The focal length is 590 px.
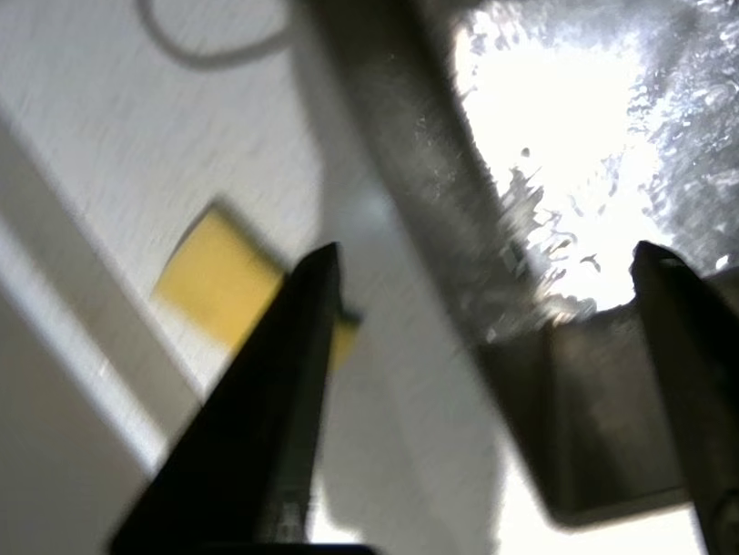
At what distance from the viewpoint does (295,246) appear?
309 mm

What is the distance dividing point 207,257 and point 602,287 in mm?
340

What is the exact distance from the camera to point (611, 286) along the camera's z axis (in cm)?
49.7

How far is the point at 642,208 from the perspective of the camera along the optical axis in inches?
18.65

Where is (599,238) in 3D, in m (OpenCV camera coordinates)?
(0.195, -0.033, 0.486)

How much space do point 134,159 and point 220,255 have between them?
6.6cm

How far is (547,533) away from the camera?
0.36 m

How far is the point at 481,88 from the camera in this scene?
464 mm

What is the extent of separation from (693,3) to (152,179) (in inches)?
15.52

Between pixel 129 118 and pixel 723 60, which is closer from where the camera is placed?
pixel 129 118

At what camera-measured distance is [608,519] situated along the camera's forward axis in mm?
346

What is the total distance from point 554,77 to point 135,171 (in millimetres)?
313

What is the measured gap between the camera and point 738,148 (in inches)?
17.34

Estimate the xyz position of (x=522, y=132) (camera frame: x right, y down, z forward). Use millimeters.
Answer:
(124, -117, 472)

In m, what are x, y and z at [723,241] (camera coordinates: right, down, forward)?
(0.296, -0.031, 0.466)

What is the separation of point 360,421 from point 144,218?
164 mm

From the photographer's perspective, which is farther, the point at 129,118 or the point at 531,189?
the point at 531,189

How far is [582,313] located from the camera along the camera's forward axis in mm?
507

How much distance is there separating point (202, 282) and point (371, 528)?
196 millimetres

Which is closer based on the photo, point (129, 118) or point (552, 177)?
point (129, 118)

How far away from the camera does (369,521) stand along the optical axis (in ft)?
1.26
